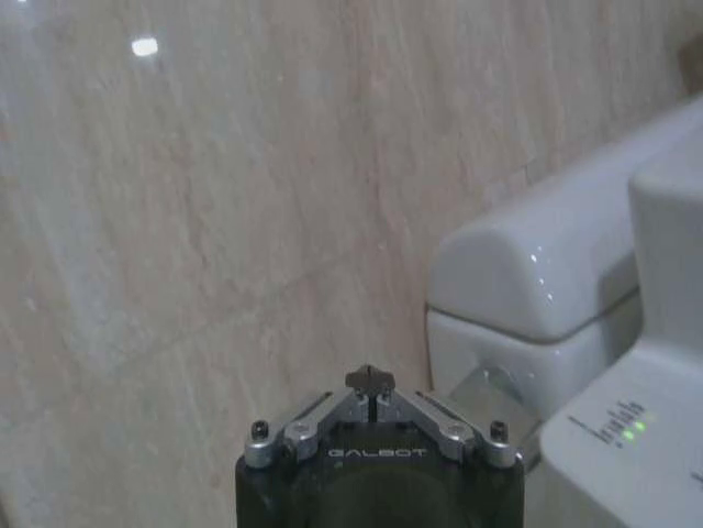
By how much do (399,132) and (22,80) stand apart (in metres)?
0.324

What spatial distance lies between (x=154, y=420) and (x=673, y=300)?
363 mm

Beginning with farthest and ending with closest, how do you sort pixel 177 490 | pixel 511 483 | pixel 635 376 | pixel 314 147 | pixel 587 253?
pixel 314 147, pixel 177 490, pixel 587 253, pixel 635 376, pixel 511 483

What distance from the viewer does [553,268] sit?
0.827 feet

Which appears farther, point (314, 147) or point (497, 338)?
point (314, 147)

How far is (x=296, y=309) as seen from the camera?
0.334 meters

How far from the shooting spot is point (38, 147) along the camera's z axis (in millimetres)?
272

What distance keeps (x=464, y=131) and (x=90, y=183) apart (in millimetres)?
370

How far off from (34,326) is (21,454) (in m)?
0.070

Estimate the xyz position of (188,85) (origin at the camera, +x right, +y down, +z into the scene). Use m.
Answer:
(-0.151, -0.125, 0.311)

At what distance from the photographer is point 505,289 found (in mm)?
271

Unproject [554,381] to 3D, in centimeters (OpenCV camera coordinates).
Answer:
(13.5, 5.5, 24.3)

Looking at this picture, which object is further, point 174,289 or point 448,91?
point 448,91

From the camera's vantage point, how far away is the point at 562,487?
0.570 feet

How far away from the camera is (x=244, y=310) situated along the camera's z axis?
0.318 meters

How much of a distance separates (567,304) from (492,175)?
205mm

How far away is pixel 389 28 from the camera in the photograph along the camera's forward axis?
383mm

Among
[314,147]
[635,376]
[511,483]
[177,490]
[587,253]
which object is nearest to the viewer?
[511,483]

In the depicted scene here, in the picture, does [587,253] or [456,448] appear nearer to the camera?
[456,448]

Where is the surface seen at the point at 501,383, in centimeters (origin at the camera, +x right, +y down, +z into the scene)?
(11.6, 6.7, 28.6)

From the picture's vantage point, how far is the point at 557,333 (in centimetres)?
24.5

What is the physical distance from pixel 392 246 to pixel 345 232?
5.3 cm

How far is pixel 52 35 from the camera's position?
10.98 inches
